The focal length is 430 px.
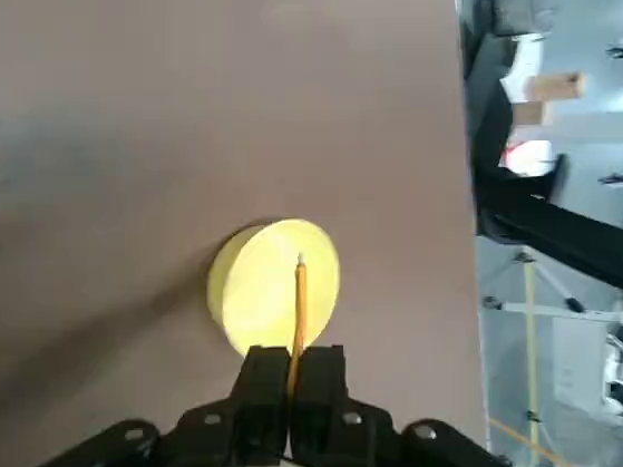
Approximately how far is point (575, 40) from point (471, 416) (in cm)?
283.6

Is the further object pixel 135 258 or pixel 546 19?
pixel 546 19

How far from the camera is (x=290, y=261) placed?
15.67 inches

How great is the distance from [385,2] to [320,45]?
4.32 inches

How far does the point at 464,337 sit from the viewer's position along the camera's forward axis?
26.74 inches

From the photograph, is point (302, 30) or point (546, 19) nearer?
point (302, 30)

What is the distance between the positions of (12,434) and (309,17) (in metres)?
0.386

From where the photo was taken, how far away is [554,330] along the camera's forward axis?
2.342 metres

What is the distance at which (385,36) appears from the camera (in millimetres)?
455

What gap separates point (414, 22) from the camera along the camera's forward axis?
1.585ft

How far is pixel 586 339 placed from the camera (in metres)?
2.206

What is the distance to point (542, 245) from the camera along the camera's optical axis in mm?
1042

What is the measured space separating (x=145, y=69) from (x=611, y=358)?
284.7 cm

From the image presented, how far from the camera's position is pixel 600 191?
3.087m

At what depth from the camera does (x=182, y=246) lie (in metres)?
0.333

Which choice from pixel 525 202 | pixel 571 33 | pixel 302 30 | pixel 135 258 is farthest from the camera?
pixel 571 33

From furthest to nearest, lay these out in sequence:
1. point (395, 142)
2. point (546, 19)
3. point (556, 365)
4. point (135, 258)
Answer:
point (556, 365)
point (546, 19)
point (395, 142)
point (135, 258)

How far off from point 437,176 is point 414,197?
0.185 ft

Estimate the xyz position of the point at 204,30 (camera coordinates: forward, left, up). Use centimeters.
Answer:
(32.1, 7.9, 15.1)

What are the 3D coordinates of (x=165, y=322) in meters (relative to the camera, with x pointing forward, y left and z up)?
(0.333, 0.112, -0.068)

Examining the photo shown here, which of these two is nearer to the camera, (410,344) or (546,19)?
(410,344)

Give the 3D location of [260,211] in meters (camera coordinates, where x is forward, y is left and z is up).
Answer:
(0.377, 0.044, 0.019)

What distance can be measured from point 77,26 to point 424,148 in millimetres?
386
